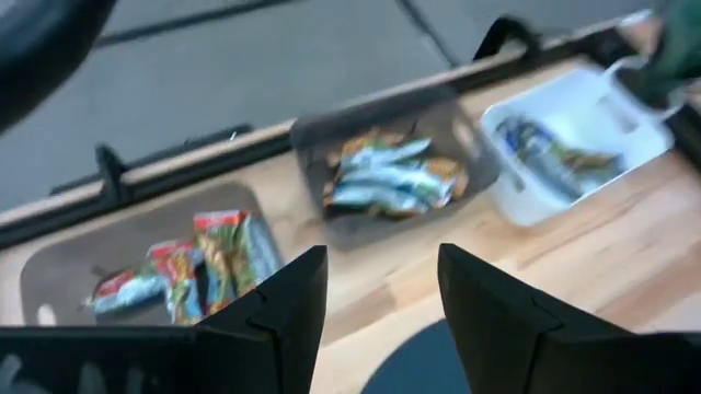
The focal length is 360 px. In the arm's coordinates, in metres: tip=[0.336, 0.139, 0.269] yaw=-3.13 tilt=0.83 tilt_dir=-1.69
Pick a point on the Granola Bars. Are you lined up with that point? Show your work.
Granola Bars: at (377, 180)
Spot straight below the gripper: (327, 345)
Offset right in the picture ≈ 0.050 m
Offset up in the picture ≈ 0.174 m
Picture right, in the arm's axes = (cos(yaw), sin(yaw)) = (cos(-3.13), sin(-3.13)) = (-1.000, -0.012)
Picture up, in the arm's axes = (-sin(yaw), cos(yaw)) = (0.012, -1.000)
Move = offset right * picture right + offset up * picture up = 0.050 * (-1.000, -0.012) + 0.174 * (0.012, -1.000) = (-0.048, -0.175) m
Goal = tip + move = (0.336, 0.139) + (-0.048, -0.175) = (0.288, -0.036) m
Distance to move = sqrt((-0.048)^2 + (-0.175)^2) = 0.181 m
Lined up (within 0.02 m)? 0.181 >= 0.02, so no
